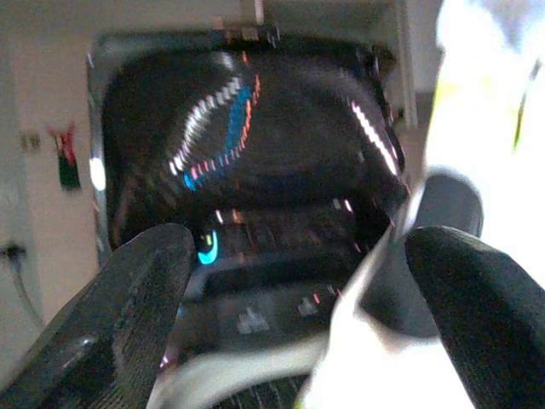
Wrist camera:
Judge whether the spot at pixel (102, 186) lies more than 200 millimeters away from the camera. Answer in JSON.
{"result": true}
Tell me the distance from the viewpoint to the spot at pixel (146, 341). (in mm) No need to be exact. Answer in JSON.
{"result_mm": 71}
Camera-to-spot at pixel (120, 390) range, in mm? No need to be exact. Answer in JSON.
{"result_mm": 63}
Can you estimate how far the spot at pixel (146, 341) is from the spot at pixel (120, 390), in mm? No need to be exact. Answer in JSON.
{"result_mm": 10}
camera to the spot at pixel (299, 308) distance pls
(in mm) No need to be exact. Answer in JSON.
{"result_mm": 498}
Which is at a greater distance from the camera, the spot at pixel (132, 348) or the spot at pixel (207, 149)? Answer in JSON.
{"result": "spot at pixel (207, 149)"}
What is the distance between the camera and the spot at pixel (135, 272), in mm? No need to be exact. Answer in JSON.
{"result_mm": 70}
